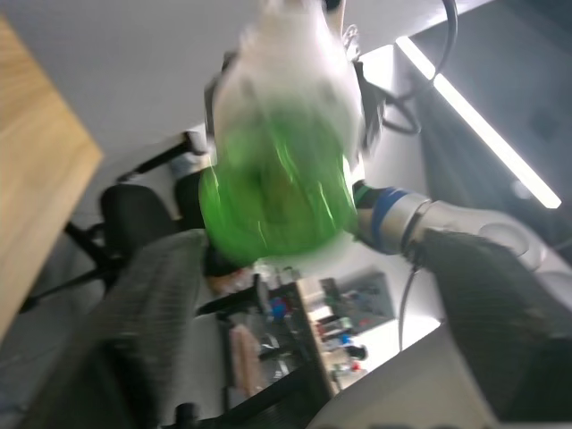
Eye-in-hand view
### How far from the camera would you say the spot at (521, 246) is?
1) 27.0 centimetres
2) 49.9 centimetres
1

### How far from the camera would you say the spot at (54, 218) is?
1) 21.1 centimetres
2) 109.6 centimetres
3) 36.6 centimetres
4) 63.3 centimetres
3

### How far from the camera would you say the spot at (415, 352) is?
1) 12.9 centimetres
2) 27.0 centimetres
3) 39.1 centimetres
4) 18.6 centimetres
2

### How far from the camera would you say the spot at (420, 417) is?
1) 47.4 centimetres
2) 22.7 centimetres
2

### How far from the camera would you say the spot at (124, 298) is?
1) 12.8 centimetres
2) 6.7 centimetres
2

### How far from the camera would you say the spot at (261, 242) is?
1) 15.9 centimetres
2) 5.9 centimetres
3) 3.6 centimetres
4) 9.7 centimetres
4

